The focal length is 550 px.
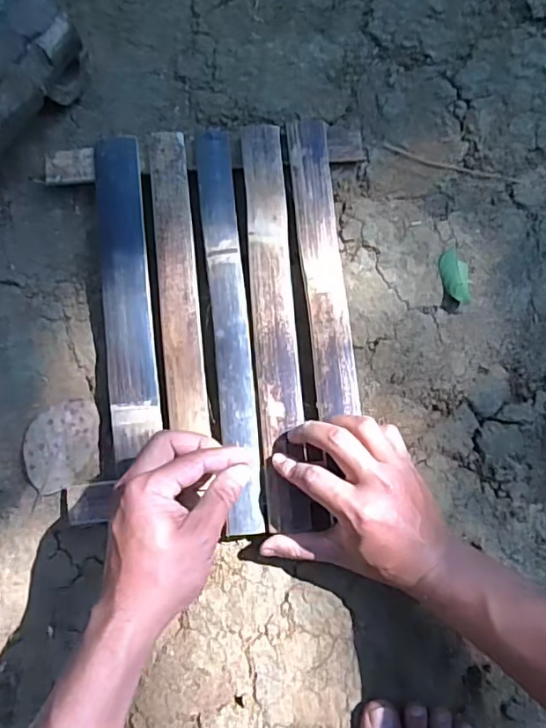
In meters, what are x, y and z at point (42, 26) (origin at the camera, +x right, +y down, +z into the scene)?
(-0.192, -0.281, 0.458)

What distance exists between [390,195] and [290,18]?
0.212 metres

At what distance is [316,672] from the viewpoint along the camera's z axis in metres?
0.438

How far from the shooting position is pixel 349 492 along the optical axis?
0.399m

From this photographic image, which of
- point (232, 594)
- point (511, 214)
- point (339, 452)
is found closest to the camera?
point (339, 452)

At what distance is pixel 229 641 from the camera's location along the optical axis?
0.442 m

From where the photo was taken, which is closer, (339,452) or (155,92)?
(339,452)

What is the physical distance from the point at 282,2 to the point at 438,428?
0.451 metres

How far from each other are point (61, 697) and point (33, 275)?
1.137ft

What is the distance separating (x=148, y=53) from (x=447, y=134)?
30.5 centimetres

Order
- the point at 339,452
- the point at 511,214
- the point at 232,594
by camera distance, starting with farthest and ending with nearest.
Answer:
1. the point at 511,214
2. the point at 232,594
3. the point at 339,452

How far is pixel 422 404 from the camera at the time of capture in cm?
48.6

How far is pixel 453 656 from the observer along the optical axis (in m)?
0.447

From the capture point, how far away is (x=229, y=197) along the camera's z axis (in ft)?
1.592

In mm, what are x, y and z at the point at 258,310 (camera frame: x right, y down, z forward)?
(-12, -45, 467)

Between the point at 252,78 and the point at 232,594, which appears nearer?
the point at 232,594

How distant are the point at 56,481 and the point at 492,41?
0.580m

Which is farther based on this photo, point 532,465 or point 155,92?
point 155,92

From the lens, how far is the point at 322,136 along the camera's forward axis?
49.5 centimetres

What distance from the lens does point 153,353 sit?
1.534 feet

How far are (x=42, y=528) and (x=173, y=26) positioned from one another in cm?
49.6

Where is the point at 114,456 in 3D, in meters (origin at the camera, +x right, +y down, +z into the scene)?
(-0.132, 0.076, 0.455)

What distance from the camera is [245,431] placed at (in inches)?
17.92
